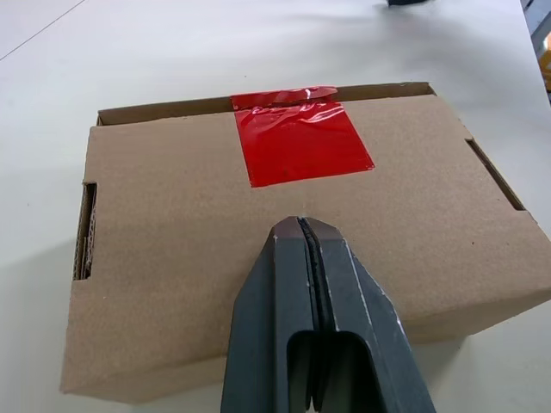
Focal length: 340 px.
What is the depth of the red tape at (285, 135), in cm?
13.4
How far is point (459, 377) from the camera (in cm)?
13.7
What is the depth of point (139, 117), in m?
0.14
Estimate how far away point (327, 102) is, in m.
0.14
